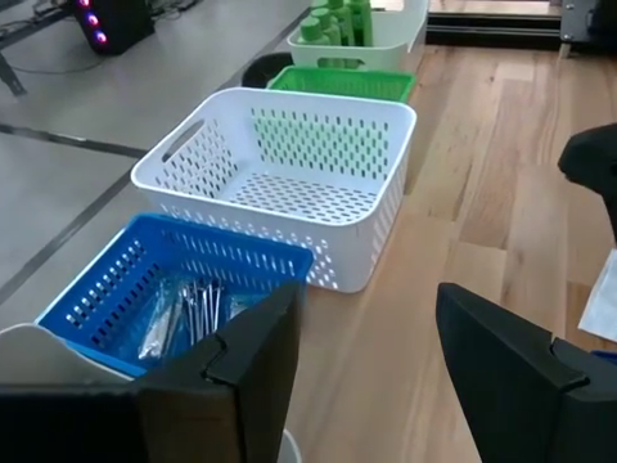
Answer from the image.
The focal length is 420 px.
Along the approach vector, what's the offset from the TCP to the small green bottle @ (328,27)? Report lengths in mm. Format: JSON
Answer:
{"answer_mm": 433}
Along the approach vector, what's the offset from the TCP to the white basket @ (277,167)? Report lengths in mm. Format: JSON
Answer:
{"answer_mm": 329}
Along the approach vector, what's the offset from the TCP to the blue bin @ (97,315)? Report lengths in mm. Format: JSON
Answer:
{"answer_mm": 160}
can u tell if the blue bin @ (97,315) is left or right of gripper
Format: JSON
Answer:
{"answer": "left"}
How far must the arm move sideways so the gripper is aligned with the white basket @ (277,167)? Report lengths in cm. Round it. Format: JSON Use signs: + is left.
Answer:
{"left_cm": 7}
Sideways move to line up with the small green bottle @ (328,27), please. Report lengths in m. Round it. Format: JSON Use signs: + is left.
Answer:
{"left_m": 0.02}
